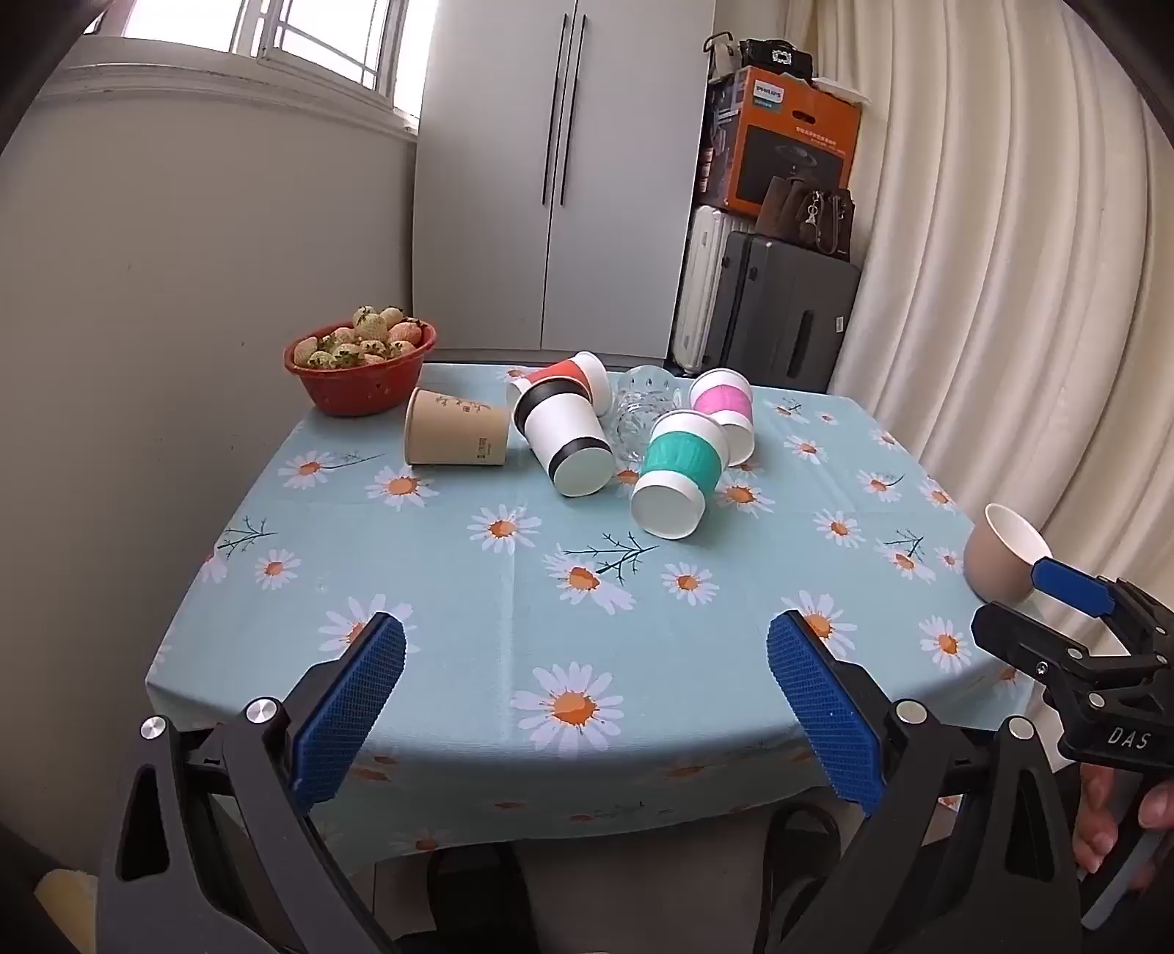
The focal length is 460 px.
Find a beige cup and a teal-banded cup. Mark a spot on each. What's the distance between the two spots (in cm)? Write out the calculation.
Beige cup: pixel (446, 428), depth ≈ 36.1 cm
Teal-banded cup: pixel (687, 455), depth ≈ 34.0 cm
Difference across the image ≈ 19.4 cm
Depth difference = 36.1 - 34.0 = 2.1 cm
Distance = √(difference across the image² + depth difference²) = √(19.4² + 2.1²) = 19.5 cm
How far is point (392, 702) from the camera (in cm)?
21.5
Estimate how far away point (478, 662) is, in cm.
24.6
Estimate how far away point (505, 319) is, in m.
1.61
